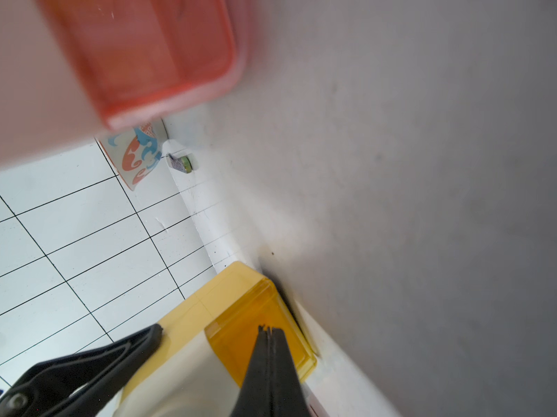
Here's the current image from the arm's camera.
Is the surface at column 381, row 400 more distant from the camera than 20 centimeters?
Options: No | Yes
No
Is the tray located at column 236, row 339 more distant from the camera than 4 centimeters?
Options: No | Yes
Yes
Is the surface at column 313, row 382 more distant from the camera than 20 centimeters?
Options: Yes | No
No
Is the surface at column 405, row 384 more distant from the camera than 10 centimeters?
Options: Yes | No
No
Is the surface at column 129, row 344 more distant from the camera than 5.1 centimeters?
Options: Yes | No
Yes
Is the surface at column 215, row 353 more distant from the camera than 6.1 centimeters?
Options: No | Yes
Yes
